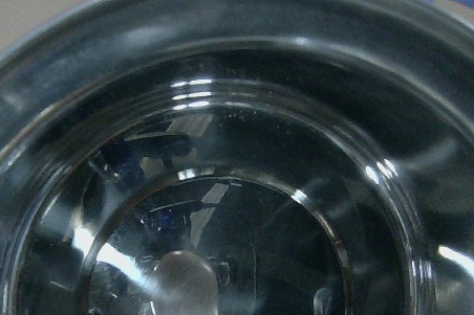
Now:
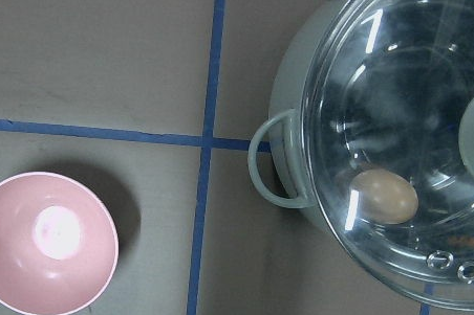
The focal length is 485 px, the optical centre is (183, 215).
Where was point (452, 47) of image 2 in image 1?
[295, 197]
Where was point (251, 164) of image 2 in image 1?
out of view
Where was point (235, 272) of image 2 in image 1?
out of view
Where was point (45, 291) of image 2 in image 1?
out of view
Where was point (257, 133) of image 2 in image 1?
out of view
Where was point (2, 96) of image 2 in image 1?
out of view
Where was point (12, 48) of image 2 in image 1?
out of view
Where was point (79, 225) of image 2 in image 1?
out of view
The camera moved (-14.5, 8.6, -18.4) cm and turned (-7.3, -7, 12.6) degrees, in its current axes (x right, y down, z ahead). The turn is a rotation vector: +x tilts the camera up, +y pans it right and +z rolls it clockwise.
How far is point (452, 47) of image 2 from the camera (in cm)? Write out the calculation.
Same point in image 1: (295, 197)
Lens distortion: small
Corrected for the turn = (295, 197) rotated by (7.3, 7, -12.6) degrees = (347, 101)
Parallax in x = 347 - 452 = -105 px
Pixels from centre = 347 - 183 = 164 px
Depth = (focal length * move right - pixels from centre * move ahead) / parallax = (485 * (-14.5) - 164 * (-18.4)) / (-105) = (-7032.5 - (-3017.6)) / (-105) = -4014.9 / (-105) = 38.2 cm
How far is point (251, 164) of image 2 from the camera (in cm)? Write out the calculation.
Same point in image 1: out of view, so can't triangulate
Depth: about 35.5 cm
